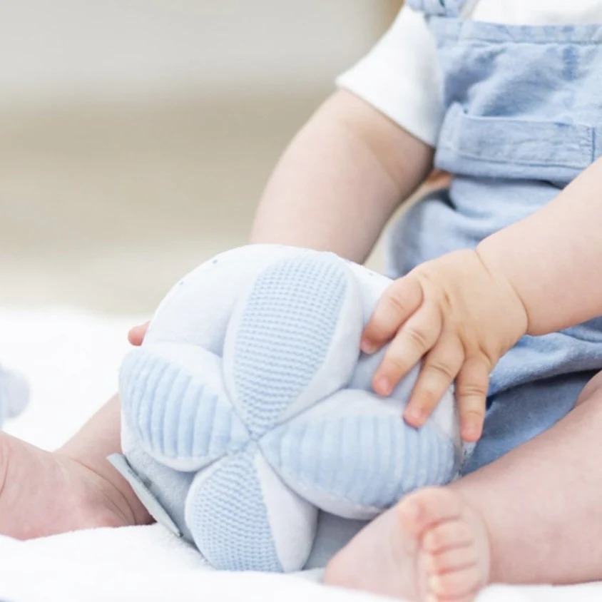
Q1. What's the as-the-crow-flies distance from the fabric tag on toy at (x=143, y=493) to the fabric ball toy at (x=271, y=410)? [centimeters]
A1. 9.8

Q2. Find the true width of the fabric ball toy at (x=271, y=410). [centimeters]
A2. 13.6

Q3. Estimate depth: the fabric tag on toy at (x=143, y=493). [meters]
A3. 0.722

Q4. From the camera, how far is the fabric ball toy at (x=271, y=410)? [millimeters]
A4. 658

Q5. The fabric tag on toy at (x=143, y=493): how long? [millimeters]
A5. 50

